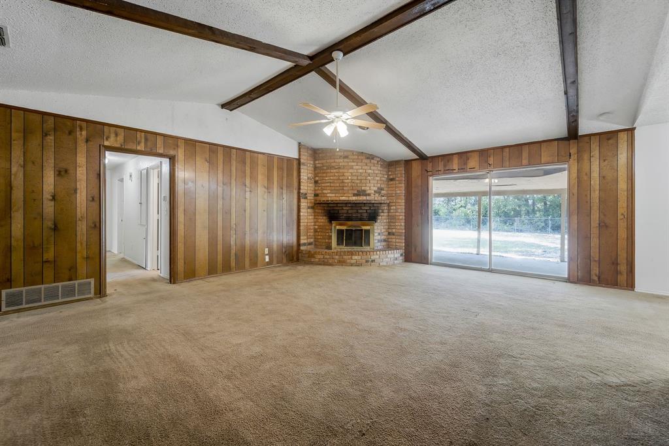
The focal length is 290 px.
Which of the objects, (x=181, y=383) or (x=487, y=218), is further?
(x=487, y=218)

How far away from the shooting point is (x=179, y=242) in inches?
188

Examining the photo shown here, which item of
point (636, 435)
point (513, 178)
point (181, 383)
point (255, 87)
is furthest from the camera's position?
point (513, 178)

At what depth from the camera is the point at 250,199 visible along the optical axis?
574cm

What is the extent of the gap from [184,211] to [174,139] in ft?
3.81

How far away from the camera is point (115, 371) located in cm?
209

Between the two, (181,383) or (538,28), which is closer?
(181,383)

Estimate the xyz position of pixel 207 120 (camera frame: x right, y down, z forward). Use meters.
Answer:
(-2.20, -1.78, 5.09)

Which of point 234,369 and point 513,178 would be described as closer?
point 234,369

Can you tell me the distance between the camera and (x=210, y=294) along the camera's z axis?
13.4ft

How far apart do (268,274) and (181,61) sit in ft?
11.4

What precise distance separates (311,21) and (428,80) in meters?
1.78

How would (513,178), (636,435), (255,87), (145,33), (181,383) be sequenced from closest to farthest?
(636,435) → (181,383) → (145,33) → (255,87) → (513,178)

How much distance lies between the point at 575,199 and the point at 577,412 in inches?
173

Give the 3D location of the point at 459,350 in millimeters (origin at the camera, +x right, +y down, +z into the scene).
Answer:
(1033, 1049, 2424)

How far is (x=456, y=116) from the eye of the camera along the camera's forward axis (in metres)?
4.70

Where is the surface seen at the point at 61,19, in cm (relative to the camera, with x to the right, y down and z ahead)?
(-224, -167, 241)

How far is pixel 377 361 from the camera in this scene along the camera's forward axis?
7.29ft

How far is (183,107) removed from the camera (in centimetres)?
481

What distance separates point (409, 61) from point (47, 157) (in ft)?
15.0

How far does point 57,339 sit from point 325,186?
509 centimetres

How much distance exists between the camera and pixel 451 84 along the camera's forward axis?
392cm

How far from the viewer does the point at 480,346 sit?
2.50 meters
